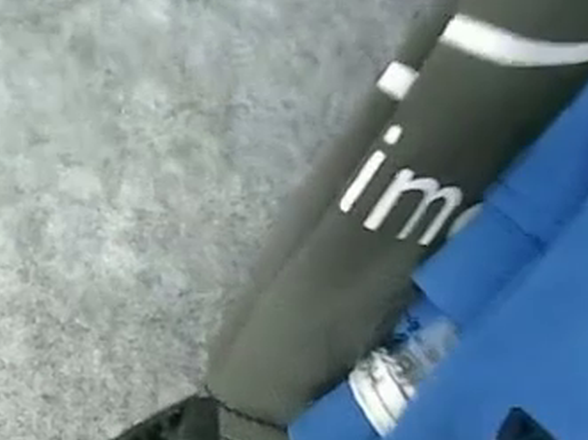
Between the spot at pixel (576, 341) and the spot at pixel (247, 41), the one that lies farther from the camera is the spot at pixel (247, 41).
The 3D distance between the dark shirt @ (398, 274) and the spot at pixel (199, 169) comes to 5 centimeters.
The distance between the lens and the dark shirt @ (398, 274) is 15 centimeters.
